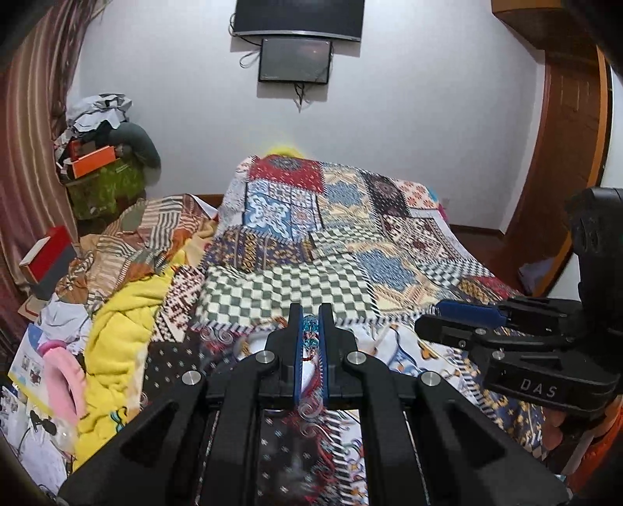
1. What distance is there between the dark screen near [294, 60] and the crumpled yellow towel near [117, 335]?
About 142.4 cm
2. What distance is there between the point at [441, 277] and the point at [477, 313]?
About 35.6 cm
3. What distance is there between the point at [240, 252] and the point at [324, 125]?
About 115.5 cm
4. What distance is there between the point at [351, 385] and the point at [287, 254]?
About 47.4 cm
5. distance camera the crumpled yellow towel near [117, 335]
About 28.2 cm
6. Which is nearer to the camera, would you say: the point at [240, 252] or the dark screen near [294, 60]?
The point at [240, 252]
